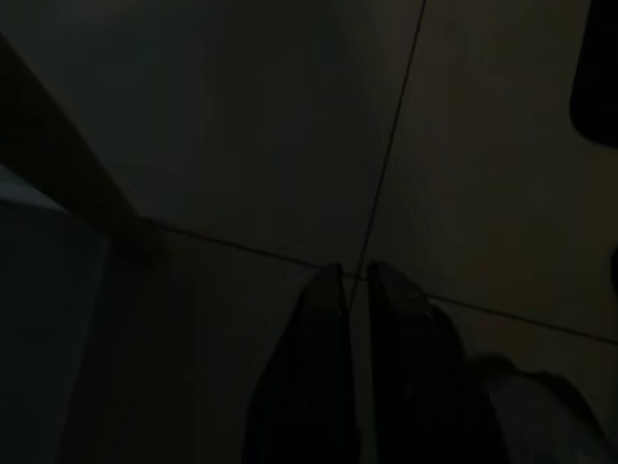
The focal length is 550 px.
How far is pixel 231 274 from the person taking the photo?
0.681 m

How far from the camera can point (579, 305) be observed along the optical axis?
646mm

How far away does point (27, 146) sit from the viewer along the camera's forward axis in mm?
315

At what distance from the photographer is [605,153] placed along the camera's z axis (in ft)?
2.146

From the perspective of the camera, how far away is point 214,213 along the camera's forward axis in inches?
27.02

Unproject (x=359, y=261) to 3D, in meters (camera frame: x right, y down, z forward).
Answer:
(0.062, 0.036, 0.672)

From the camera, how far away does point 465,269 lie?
661 mm

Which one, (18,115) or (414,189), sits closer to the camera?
(18,115)

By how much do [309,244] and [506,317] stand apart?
25.3 cm

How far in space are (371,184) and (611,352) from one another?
34.7 centimetres

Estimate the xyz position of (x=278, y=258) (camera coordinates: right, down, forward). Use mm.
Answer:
(-37, 33, 679)

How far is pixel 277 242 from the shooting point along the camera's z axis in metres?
0.680

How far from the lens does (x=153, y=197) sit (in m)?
0.691

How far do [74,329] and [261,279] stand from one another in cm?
21.8

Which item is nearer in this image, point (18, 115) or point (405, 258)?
point (18, 115)

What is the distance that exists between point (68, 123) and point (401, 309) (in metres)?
0.332

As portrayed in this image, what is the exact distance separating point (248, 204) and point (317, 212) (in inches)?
3.38

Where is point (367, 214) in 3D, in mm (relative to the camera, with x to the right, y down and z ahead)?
(73, -21, 675)

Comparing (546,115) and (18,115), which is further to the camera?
(546,115)

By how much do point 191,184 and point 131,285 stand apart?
0.146 m

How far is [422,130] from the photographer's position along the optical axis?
2.218ft
